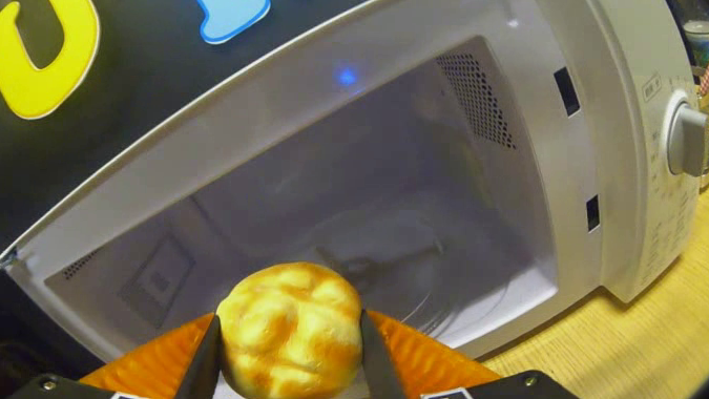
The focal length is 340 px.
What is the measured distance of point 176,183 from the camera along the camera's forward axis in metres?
0.125

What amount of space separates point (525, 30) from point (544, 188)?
8.2 cm

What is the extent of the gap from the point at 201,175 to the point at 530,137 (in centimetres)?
14.2

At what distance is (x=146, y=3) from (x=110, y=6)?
0.067m

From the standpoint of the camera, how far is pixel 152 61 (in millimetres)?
395

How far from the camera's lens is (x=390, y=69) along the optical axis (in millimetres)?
117

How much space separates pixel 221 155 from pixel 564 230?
0.569 ft

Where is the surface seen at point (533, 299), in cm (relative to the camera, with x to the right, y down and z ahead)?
(11.0, 6.9, 17.9)

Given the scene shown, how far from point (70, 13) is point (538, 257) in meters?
0.690

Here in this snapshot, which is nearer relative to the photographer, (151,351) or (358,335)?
(151,351)

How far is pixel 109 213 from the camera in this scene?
0.125 meters

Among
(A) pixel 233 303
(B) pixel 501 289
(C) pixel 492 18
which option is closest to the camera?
(C) pixel 492 18

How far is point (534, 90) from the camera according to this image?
0.411ft

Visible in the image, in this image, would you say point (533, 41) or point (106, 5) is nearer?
point (533, 41)

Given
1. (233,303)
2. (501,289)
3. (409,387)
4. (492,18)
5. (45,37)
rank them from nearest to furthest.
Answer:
1. (409,387)
2. (492,18)
3. (233,303)
4. (501,289)
5. (45,37)

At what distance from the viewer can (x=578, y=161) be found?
5.50 inches

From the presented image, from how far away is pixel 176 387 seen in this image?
0.074 meters

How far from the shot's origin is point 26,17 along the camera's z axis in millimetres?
301

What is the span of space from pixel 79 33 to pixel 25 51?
5.38 inches

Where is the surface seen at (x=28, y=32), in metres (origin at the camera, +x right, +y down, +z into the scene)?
(-0.546, -0.335, 0.316)

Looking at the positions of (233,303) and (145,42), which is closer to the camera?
(233,303)

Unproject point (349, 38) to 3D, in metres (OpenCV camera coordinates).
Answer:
(0.000, -0.065, 0.110)

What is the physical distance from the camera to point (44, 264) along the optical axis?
128mm
